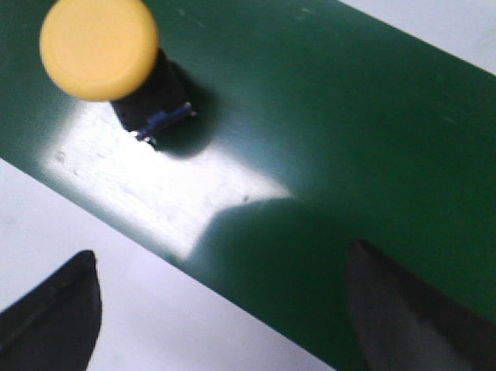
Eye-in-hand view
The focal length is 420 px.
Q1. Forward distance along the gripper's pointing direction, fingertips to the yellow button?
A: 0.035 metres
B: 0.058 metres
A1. A: 0.035 metres

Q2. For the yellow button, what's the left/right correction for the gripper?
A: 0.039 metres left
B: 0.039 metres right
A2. A: 0.039 metres left

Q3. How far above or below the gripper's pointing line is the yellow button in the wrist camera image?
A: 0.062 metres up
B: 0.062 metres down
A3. A: 0.062 metres up

